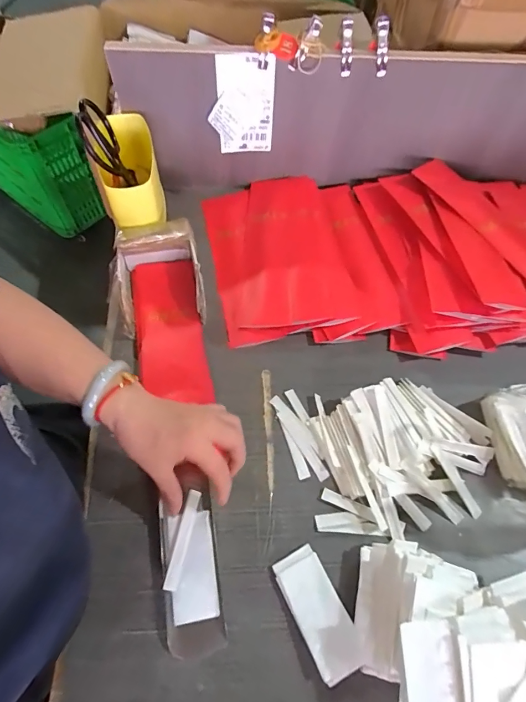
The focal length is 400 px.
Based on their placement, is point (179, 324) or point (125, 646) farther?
point (179, 324)

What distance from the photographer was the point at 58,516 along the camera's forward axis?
30.5cm

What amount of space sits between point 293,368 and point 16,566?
1.130 feet

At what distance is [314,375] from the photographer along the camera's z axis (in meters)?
0.505

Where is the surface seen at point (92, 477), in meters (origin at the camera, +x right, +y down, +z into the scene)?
(-0.189, 0.139, 0.436)

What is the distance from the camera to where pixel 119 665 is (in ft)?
1.187

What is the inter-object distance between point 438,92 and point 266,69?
243 millimetres

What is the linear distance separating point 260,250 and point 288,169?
0.167 m

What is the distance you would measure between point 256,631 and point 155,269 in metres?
0.445

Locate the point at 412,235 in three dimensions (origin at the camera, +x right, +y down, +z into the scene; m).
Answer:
(0.216, -0.166, 0.570)

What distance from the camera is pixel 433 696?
30.9cm

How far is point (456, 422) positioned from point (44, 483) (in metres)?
0.437

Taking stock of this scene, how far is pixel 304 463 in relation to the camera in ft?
1.486

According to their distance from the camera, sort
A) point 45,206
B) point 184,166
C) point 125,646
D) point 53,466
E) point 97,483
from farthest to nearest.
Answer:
point 45,206, point 184,166, point 97,483, point 125,646, point 53,466

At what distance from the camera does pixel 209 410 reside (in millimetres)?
402

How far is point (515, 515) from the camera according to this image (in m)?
0.446

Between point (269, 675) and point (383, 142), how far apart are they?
691mm

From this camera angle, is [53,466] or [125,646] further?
[125,646]

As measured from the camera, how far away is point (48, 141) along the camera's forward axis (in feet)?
3.681

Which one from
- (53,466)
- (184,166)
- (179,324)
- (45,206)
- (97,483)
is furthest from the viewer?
(45,206)

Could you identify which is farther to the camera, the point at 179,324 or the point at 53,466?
the point at 179,324

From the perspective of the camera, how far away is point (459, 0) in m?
0.513

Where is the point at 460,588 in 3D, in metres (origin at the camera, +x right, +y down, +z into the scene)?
(0.176, 0.211, 0.351)
